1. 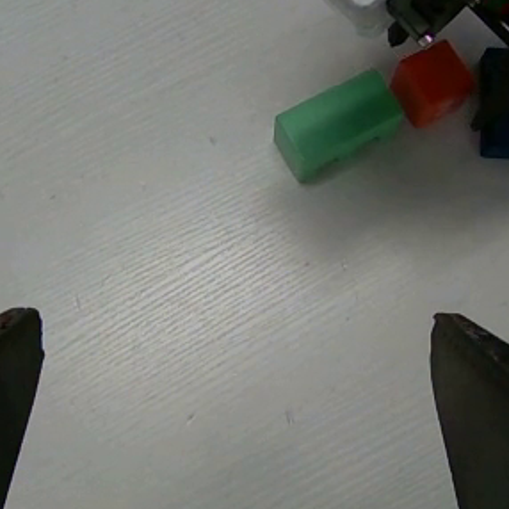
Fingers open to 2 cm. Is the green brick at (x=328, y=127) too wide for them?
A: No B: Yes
B
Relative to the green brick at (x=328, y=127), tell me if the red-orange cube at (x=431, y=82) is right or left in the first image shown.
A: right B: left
A
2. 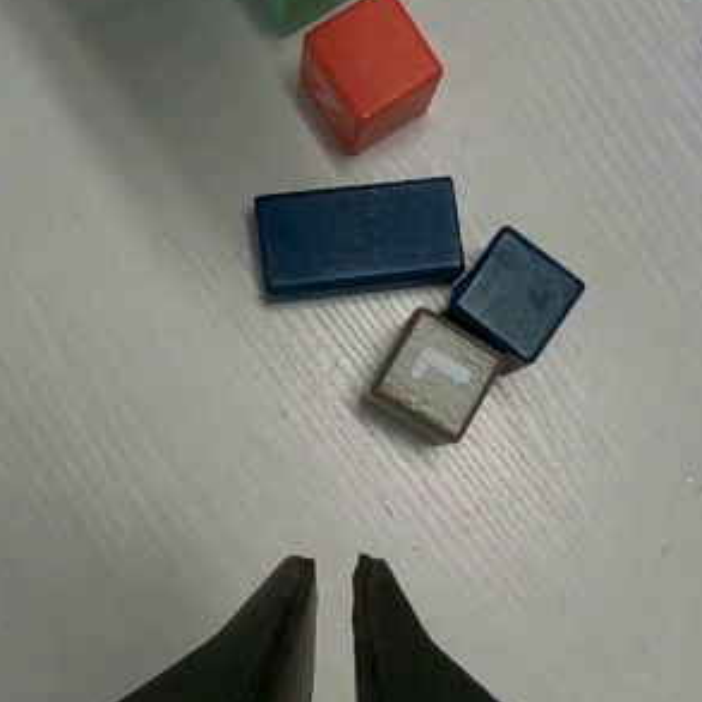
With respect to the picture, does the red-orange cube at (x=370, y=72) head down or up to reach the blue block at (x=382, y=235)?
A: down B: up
A
